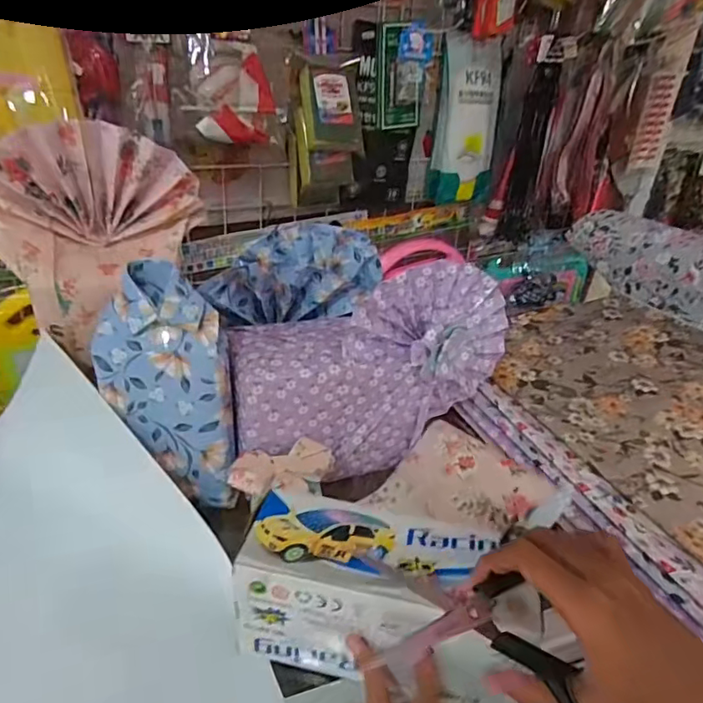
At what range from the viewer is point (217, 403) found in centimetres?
45.5

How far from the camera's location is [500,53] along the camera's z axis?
2.807 feet

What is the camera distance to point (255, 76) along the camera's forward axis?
0.689 m

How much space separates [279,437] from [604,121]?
83.2 centimetres

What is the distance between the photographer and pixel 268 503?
0.400m

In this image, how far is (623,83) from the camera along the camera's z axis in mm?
926

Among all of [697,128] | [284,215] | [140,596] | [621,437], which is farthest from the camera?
[697,128]

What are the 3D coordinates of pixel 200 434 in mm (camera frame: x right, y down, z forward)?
(-128, 70, 466)

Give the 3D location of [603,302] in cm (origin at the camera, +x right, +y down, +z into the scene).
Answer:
(36.8, -7.1, 80.4)

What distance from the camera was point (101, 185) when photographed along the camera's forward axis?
46.3 centimetres

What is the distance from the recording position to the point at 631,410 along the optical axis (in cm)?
58.3

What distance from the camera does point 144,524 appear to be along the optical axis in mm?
522

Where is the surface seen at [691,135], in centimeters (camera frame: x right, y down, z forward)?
(93.0, -59.0, 150.4)

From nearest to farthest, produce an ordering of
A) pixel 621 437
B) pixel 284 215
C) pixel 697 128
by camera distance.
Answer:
pixel 621 437 → pixel 284 215 → pixel 697 128

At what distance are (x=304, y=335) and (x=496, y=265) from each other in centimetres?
68.3

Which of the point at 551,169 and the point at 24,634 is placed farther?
the point at 551,169

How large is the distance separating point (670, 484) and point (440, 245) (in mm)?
634

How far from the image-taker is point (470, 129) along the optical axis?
0.877 m

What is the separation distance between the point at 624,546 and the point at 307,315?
1.168ft

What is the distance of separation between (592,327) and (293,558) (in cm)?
54.9

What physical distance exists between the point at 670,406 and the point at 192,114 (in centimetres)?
66.1

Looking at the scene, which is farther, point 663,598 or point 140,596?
point 140,596

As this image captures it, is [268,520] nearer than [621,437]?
Yes
